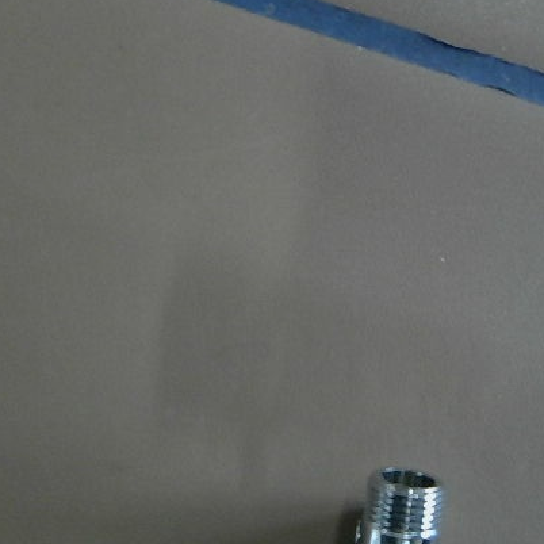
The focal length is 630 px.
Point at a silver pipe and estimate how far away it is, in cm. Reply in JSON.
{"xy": [398, 529], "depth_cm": 16.0}
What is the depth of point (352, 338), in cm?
19.5
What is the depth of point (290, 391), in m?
0.195
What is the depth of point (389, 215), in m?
0.195
